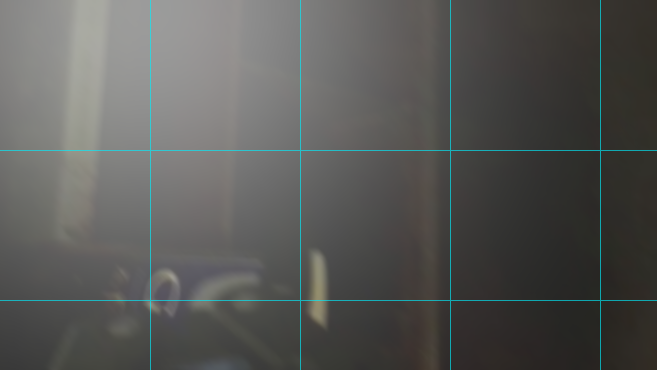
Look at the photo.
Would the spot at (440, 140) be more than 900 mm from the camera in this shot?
no
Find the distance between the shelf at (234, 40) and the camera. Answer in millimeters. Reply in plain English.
From the viewpoint of this photo, the shelf at (234, 40) is 338 mm away.
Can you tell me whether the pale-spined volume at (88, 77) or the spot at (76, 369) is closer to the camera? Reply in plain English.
When the pale-spined volume at (88, 77) and the spot at (76, 369) are compared by distance to the camera, the closer is the spot at (76, 369).
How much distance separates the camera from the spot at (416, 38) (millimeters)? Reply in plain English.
The spot at (416, 38) has a depth from the camera of 429 mm.
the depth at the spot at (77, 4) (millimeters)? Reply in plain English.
The distance from the camera to the spot at (77, 4) is 420 mm.
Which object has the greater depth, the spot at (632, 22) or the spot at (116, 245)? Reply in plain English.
Between the spot at (632, 22) and the spot at (116, 245), the more distant from the lens is the spot at (116, 245).
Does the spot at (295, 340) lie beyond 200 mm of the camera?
no
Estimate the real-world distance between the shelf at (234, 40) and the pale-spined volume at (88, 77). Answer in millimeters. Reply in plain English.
Straight-line distance, the shelf at (234, 40) to the pale-spined volume at (88, 77): 128 mm.
